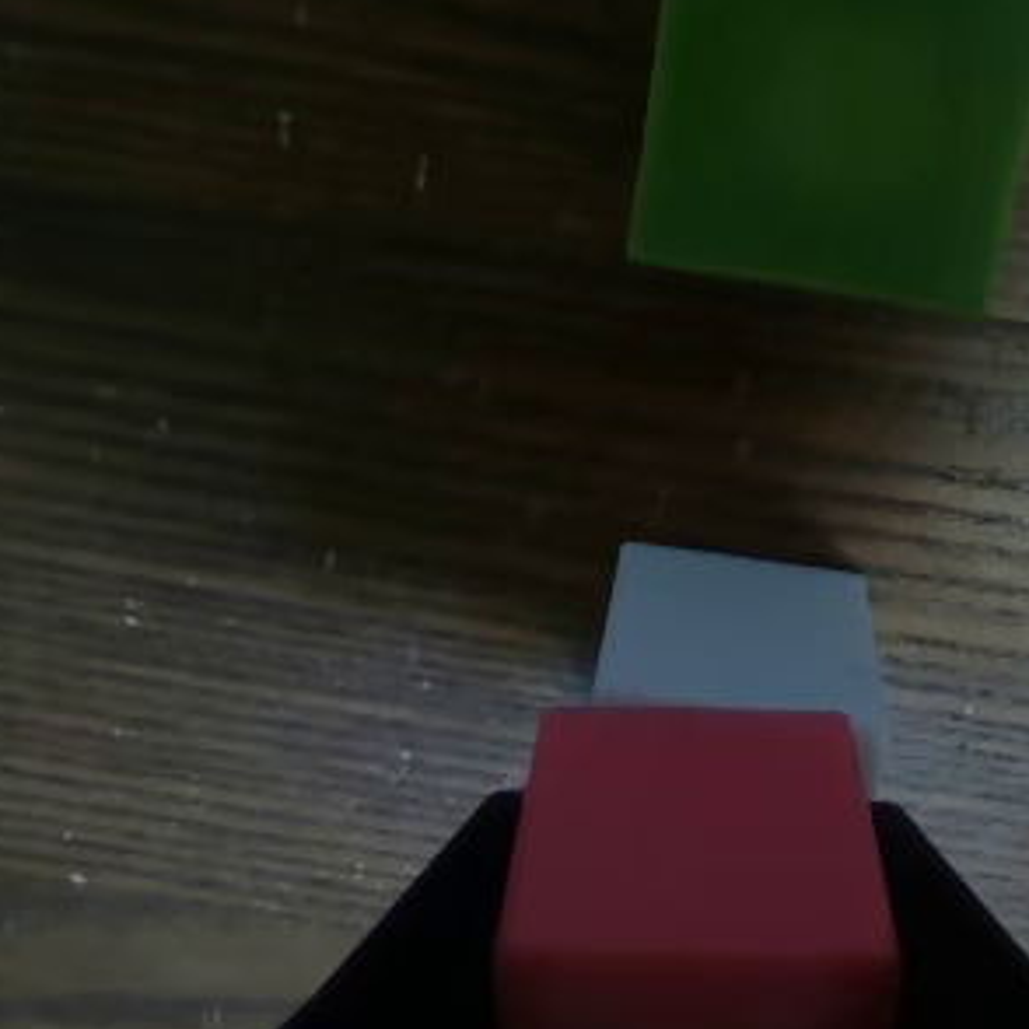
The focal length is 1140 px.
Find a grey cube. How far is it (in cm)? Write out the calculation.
Position in the image: (747, 659)
Edge pixels: (608, 614), (883, 682)
Span in the image = √((883 - 608)² + (682 - 614)²) = 283 px
True span ≈ 2.7 cm
Distance from the camera = focal length · true span / span in the image = 1140 · 2.7 / 283 = 10.9 cm
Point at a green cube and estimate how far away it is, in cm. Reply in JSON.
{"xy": [852, 78], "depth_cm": 7.5}
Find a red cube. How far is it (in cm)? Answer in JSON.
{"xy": [701, 862], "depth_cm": 7.8}
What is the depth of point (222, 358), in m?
0.12
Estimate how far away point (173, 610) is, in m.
0.13
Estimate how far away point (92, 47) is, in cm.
10.3
